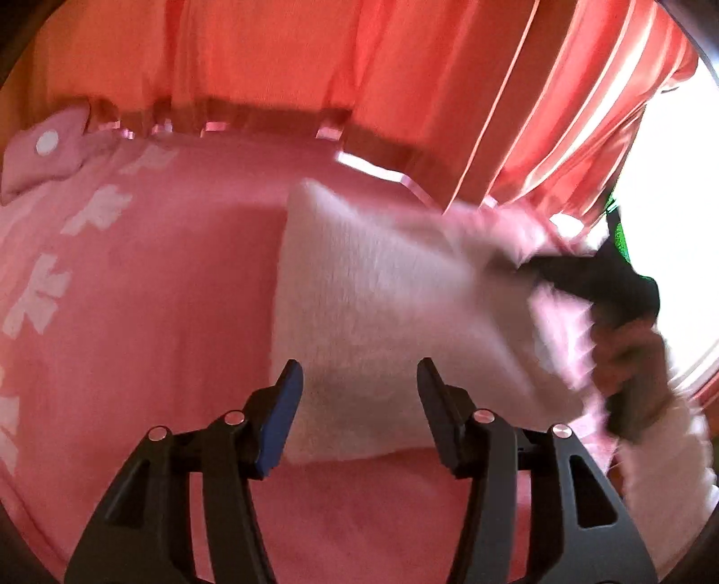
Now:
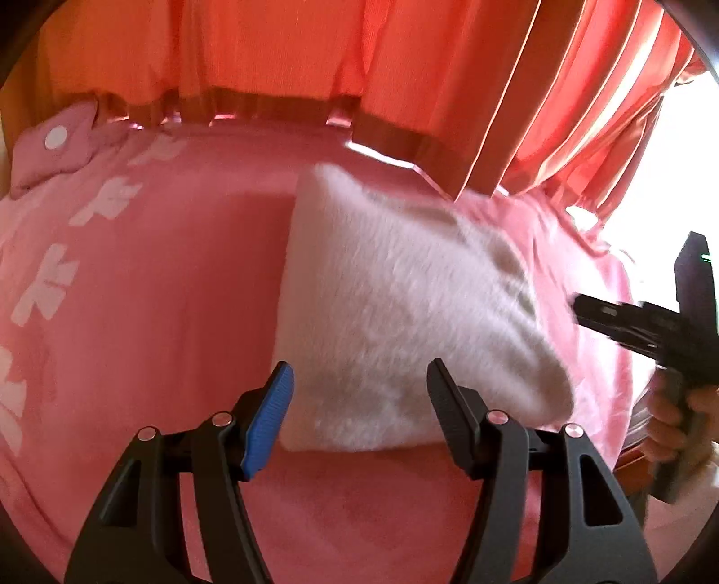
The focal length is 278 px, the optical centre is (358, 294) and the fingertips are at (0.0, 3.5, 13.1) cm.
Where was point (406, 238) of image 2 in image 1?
[392, 249]
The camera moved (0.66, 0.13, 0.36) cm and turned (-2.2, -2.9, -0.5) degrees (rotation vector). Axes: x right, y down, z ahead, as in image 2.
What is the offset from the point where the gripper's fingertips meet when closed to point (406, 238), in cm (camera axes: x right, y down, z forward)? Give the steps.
Match in image 1: (392, 249)
Lens distortion: small
Without the rotation = (392, 249) rotated by (2.2, 2.9, 0.5) degrees = (407, 238)
Shift in x = 407 - 406 = 1 px, too small to triangulate
Depth ≈ 19.0 cm
Right of the camera = (x - centre x) × depth / focal length = (406 - 358) × 19.0 / 278 = 3.3 cm
Down from the camera = (y - centre y) × depth / focal length = (238 - 294) × 19.0 / 278 = -3.8 cm
From the fingertips = (right, down, depth) - fingertips = (3.3, -3.8, 19.0) - (0.0, 3.5, 13.1) = (3.3, -7.3, 5.9) cm
Between the fingers? no
